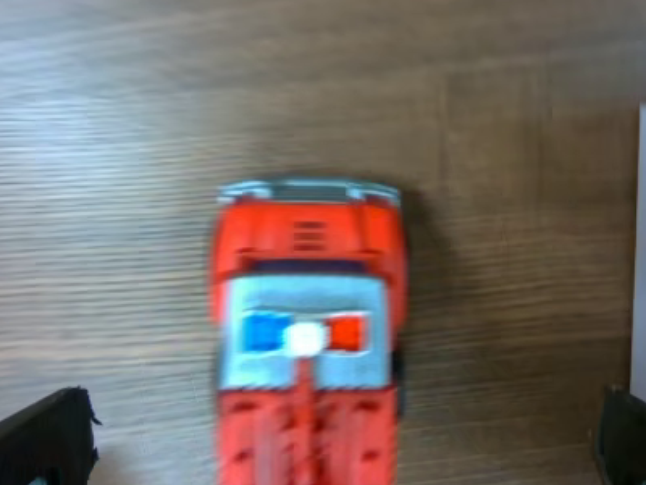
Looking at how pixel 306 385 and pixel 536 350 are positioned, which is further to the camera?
pixel 536 350

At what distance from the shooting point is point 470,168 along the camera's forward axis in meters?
0.187

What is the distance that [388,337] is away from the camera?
13.0 centimetres

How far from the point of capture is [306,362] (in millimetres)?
129

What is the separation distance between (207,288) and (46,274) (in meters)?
0.059

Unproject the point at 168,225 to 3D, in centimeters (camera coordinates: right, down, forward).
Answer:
(-5.5, -0.6, 19.2)

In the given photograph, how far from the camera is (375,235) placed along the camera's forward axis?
150mm

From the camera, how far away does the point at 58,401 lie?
0.088 metres

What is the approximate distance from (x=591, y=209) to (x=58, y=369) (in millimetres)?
208

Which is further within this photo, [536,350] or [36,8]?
[536,350]

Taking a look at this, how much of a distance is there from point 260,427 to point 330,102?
0.109 metres

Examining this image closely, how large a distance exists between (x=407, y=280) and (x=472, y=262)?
0.082ft

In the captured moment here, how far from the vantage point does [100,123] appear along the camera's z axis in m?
0.185

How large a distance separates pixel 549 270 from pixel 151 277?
148mm

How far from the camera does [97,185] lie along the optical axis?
18.9cm

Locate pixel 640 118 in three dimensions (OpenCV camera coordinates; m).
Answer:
(0.115, -0.045, 0.183)

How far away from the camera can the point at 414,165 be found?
0.613 feet

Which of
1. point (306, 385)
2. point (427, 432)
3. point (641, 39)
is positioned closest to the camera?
point (306, 385)

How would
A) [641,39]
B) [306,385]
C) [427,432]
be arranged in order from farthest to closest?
[427,432] → [641,39] → [306,385]

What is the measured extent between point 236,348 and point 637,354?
0.523 feet

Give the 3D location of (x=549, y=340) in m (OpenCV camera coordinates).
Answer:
(0.088, 0.038, 0.199)

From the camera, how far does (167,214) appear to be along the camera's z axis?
191 mm
